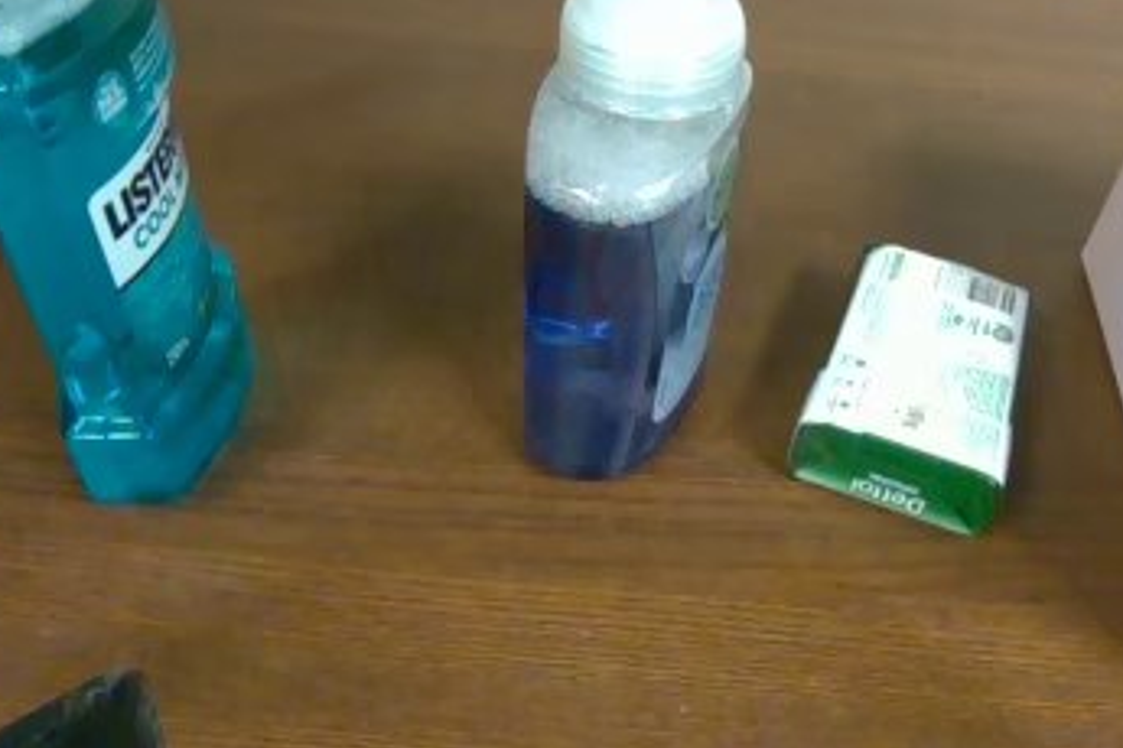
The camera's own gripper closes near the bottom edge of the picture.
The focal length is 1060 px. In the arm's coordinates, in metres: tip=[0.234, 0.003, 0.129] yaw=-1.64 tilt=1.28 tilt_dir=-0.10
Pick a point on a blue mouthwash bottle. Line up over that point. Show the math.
Blue mouthwash bottle: at (79, 187)
Where the gripper would land: below the picture
Error right in the picture ≈ -0.120 m
Error up in the picture ≈ 0.133 m
Picture right, in the arm's axes = (cos(yaw), sin(yaw)) = (cos(-1.64), sin(-1.64)) = (-0.069, -0.998)
Picture up, in the arm's axes = (-sin(yaw), cos(yaw)) = (0.998, -0.069)
Move = error right * picture right + error up * picture up = -0.120 * (-0.069, -0.998) + 0.133 * (0.998, -0.069) = (0.141, 0.111) m
Target = tip + move = (0.234, 0.003) + (0.141, 0.111) = (0.375, 0.114) m
Distance to move = sqrt(0.141^2 + 0.111^2) = 0.179 m
Lined up to begin with (within 0.02 m)? 0.179 >= 0.02, so no
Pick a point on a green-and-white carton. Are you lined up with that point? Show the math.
Green-and-white carton: at (919, 388)
Where the gripper would land: below the picture
Error right in the picture ≈ 0.079 m
Error up in the picture ≈ 0.168 m
Picture right, in the arm's axes = (cos(yaw), sin(yaw)) = (cos(-1.64), sin(-1.64)) = (-0.069, -0.998)
Picture up, in the arm's axes = (-sin(yaw), cos(yaw)) = (0.998, -0.069)
Move = error right * picture right + error up * picture up = 0.079 * (-0.069, -0.998) + 0.168 * (0.998, -0.069) = (0.162, -0.090) m
Target = tip + move = (0.234, 0.003) + (0.162, -0.090) = (0.396, -0.087) m
Distance to move = sqrt(0.162^2 + (-0.090)^2) = 0.185 m
Lined up (within 0.02 m)? 0.185 >= 0.02, so no
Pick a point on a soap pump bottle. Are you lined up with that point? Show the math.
Soap pump bottle: at (629, 187)
Where the gripper would land: below the picture
Error right in the picture ≈ -0.008 m
Error up in the picture ≈ 0.150 m
Picture right, in the arm's axes = (cos(yaw), sin(yaw)) = (cos(-1.64), sin(-1.64)) = (-0.069, -0.998)
Picture up, in the arm's axes = (-sin(yaw), cos(yaw)) = (0.998, -0.069)
Move = error right * picture right + error up * picture up = -0.008 * (-0.069, -0.998) + 0.150 * (0.998, -0.069) = (0.150, -0.002) m
Target = tip + move = (0.234, 0.003) + (0.150, -0.002) = (0.384, 0.001) m
Distance to move = sqrt(0.150^2 + (-0.002)^2) = 0.150 m
Lined up (within 0.02 m)? 0.150 >= 0.02, so no
